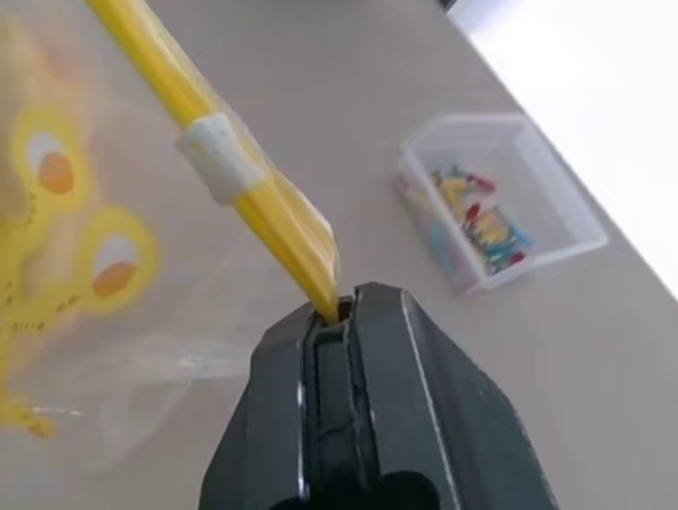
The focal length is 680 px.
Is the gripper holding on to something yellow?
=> Yes, it is.
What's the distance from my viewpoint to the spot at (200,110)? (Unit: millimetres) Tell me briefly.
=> About 81 mm.
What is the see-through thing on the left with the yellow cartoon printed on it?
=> It is a clear plastic bag.
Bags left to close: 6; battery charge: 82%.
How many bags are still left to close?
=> There are 6 bags left to close.
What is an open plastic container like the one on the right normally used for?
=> It is normally used for storing small items.
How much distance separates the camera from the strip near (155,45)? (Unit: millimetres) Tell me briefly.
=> Estimated at 79 mm.
